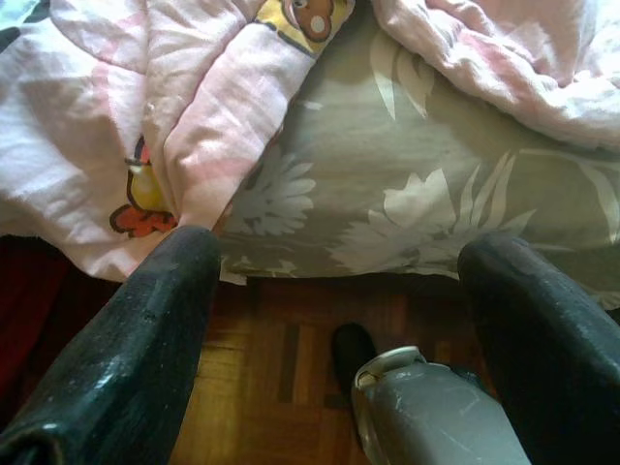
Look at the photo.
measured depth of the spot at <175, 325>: 6.9 cm
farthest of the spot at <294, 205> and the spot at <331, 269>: the spot at <331, 269>
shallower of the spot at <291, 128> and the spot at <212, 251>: the spot at <212, 251>
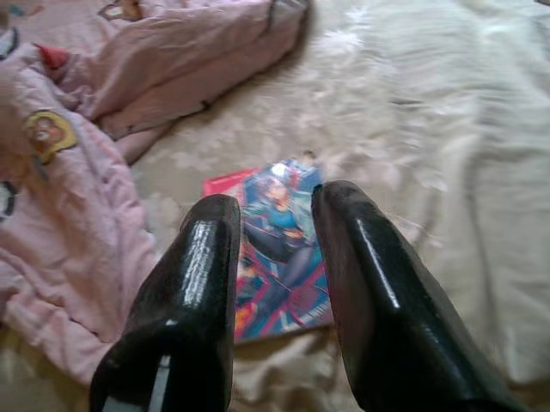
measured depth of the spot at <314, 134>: 44.1 cm
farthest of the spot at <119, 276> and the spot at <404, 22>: the spot at <404, 22>
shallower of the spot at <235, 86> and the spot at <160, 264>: the spot at <160, 264>
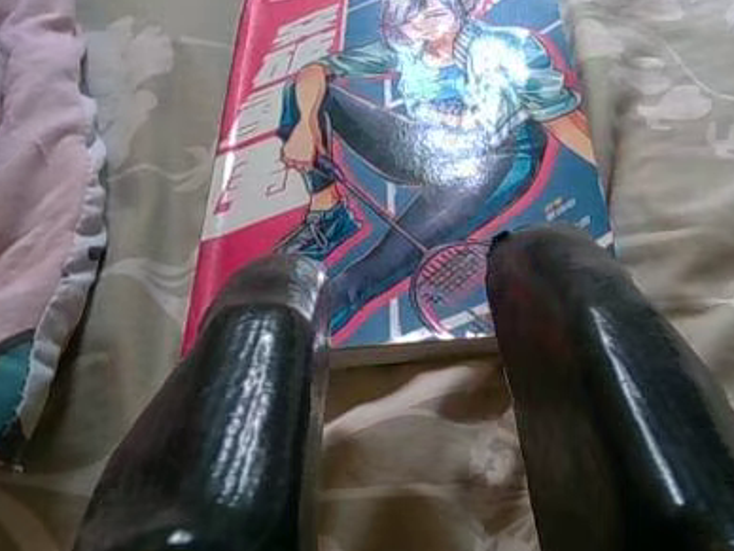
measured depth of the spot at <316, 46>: 32.3 cm
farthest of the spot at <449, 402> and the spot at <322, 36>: the spot at <322, 36>
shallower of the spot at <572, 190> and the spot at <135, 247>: the spot at <572, 190>
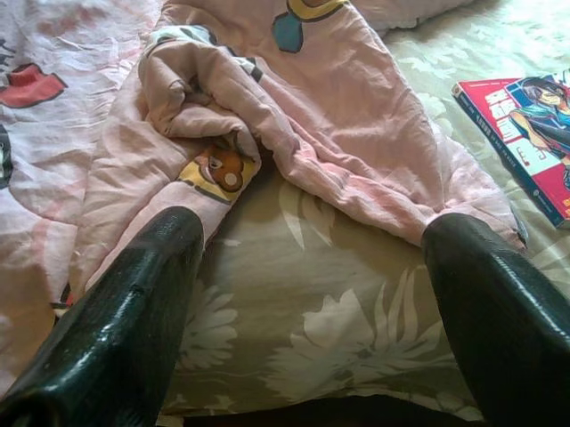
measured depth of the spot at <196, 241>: 9.4 cm
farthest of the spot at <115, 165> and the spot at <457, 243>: the spot at <115, 165>
